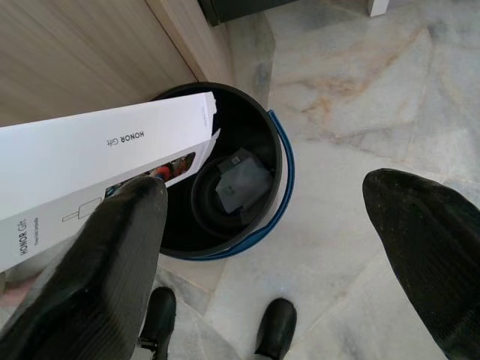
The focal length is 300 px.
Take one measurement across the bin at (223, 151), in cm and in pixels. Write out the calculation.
Actual size ≈ 29.5 cm
Opposite edges: (220, 84), (230, 255)
Apparent size = √((230 − 220)² + (255 − 84)²) = 171 px
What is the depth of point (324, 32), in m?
0.79
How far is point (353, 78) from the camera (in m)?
0.73
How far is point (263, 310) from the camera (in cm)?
65.8
